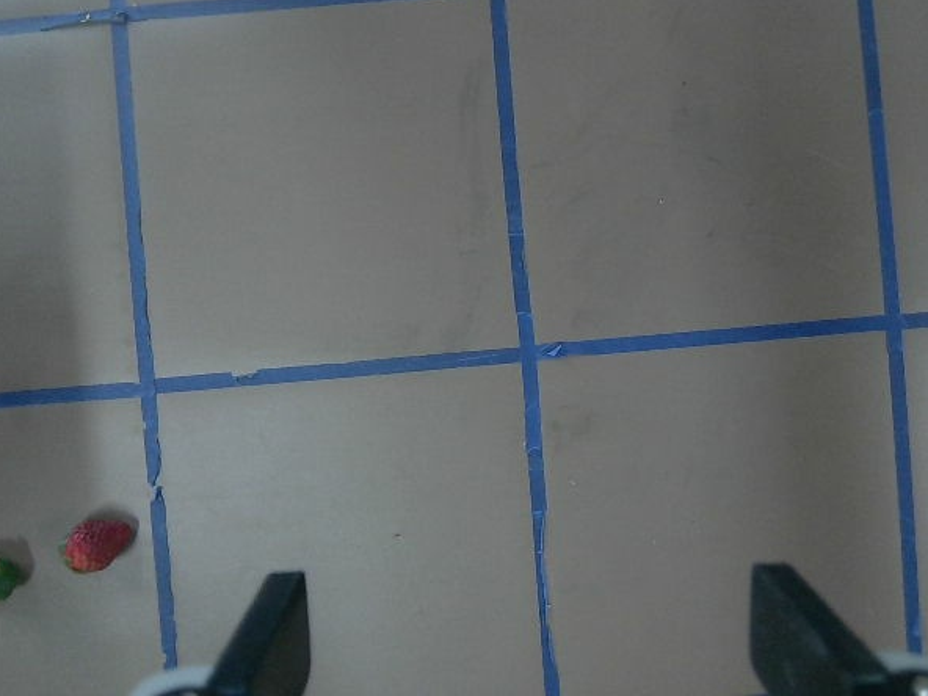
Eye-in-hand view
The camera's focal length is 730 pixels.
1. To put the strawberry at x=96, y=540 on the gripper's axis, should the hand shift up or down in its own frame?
down
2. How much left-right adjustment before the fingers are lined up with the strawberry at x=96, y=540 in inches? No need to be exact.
9 left
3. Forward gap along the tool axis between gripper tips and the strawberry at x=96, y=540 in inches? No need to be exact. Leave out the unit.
11
